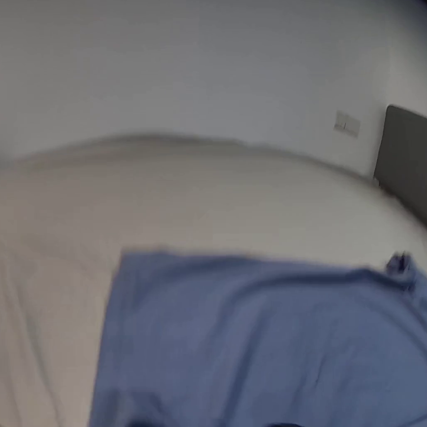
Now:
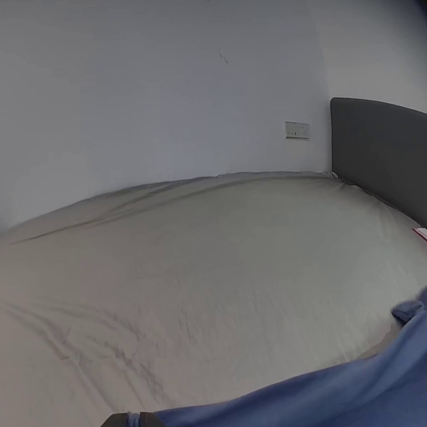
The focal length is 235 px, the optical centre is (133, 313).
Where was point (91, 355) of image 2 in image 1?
[46, 305]
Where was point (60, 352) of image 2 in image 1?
[10, 295]
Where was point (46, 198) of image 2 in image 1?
[58, 133]
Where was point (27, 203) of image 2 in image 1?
[36, 135]
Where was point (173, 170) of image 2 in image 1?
[205, 127]
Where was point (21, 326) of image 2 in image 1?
out of view
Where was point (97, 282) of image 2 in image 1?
[84, 217]
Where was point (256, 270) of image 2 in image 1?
[292, 242]
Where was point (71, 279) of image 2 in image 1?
[56, 211]
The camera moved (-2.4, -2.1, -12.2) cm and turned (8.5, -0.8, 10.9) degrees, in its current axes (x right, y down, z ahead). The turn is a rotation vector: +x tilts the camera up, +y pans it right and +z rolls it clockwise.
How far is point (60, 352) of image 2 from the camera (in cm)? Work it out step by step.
Same point in image 1: (10, 295)
Lens distortion: too large to triangulate
Estimated depth: about 40.4 cm
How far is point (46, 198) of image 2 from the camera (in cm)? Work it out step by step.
Same point in image 1: (58, 133)
Lens distortion: too large to triangulate
Estimated depth: about 110.7 cm
